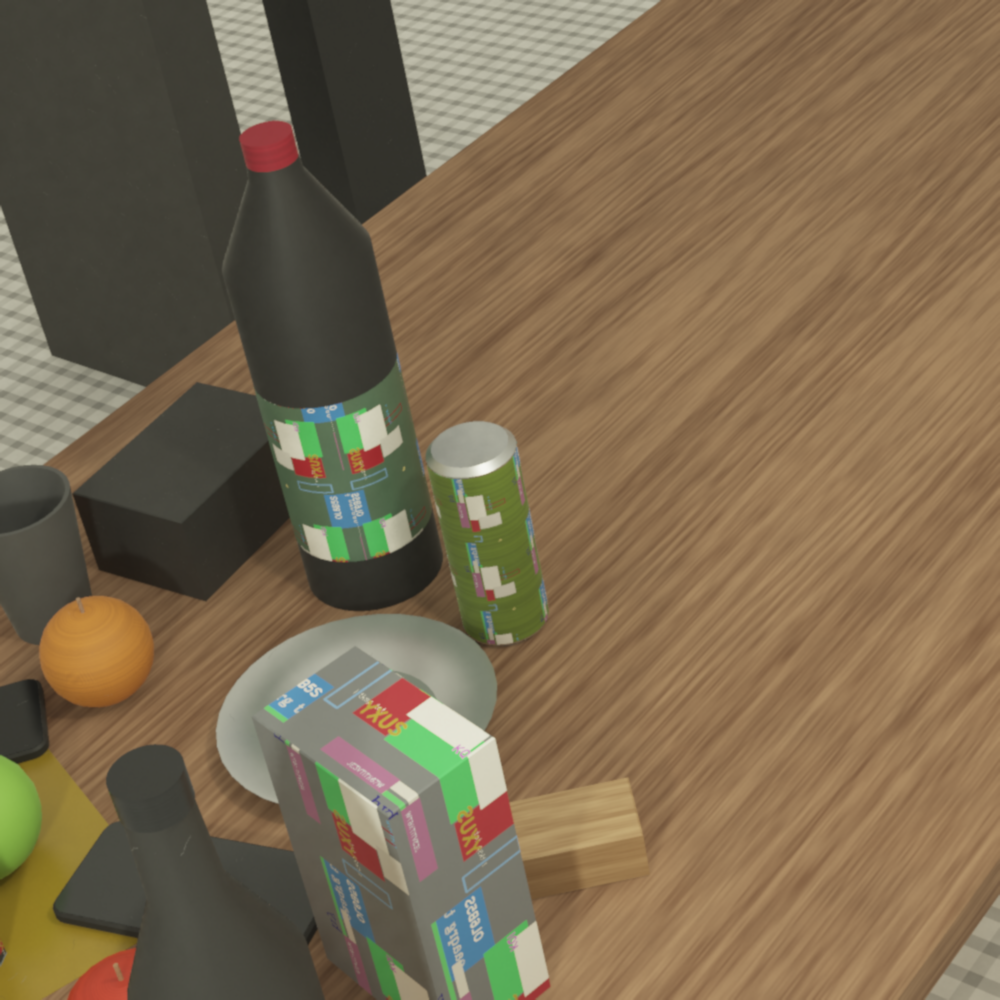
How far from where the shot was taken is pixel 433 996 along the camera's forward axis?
103.1cm

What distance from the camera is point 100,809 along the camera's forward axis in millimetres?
1247

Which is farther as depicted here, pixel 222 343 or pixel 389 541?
pixel 222 343

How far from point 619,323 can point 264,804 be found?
506 mm

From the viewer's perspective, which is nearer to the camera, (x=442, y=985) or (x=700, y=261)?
(x=442, y=985)

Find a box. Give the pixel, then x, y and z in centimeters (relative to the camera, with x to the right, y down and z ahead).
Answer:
(186, 495), at (-19.8, -0.3, 137.1)

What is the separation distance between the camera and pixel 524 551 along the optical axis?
126.9cm

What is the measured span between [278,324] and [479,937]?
38.3 cm

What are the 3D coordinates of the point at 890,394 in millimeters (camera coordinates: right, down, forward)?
(260, -70, 1446)

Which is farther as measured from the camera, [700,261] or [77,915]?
[700,261]

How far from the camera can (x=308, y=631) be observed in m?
1.319

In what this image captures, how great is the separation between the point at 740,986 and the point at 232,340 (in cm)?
74.9

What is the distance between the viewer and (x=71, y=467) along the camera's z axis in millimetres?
1538

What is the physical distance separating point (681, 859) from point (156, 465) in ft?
1.518

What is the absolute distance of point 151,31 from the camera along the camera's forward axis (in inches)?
99.19

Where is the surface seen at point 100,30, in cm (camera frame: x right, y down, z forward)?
(-47.5, -55.8, 257.7)

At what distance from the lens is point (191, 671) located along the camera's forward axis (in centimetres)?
133.4

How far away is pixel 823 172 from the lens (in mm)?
1698
